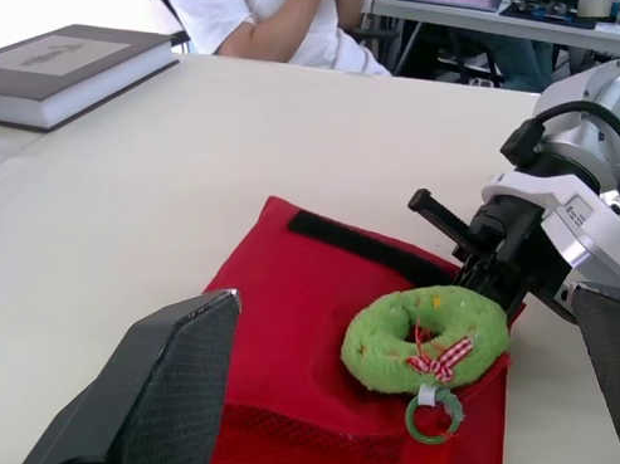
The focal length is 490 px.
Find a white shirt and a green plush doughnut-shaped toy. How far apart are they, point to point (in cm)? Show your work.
White shirt: at (273, 4), depth ≈ 104.6 cm
Green plush doughnut-shaped toy: at (391, 343), depth ≈ 20.6 cm
Difference across the image ≈ 61.7 cm
Depth difference = 104.6 - 20.6 = 84.0 cm
Straight-line distance = √(difference across the image² + depth difference²) = √(61.7² + 84.0²) = 104.2 cm
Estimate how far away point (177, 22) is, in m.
1.089
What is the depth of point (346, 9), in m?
1.228
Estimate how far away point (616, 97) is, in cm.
26.2
